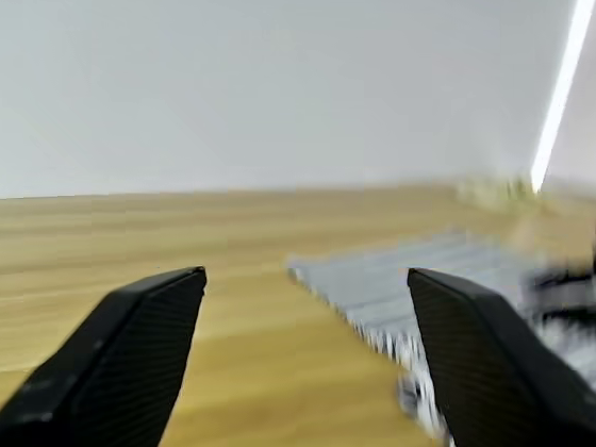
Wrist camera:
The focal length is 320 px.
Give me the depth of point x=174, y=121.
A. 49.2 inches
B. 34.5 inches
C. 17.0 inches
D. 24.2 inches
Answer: D
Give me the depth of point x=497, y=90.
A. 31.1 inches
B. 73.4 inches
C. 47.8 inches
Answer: A
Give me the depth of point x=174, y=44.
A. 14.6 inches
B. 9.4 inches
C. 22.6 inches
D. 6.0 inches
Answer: C
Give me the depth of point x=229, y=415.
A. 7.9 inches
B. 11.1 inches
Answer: A
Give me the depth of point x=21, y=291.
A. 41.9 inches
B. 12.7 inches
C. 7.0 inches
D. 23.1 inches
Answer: B
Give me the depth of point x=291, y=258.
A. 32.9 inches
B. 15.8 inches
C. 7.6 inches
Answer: B
